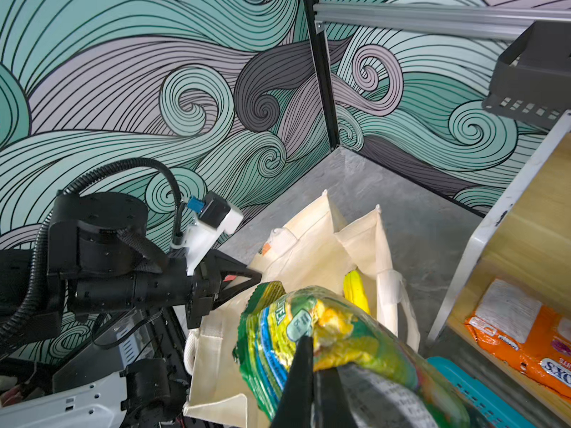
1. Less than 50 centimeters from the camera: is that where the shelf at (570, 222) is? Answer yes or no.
Yes
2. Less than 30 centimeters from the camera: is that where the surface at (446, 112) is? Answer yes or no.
No
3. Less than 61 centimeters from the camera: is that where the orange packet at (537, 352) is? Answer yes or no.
Yes
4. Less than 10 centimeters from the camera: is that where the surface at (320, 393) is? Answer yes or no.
Yes
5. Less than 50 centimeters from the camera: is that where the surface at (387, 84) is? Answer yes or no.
No
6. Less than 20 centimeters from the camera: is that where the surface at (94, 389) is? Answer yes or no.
No
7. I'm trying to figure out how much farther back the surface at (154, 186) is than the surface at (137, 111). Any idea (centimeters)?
9.6 centimeters
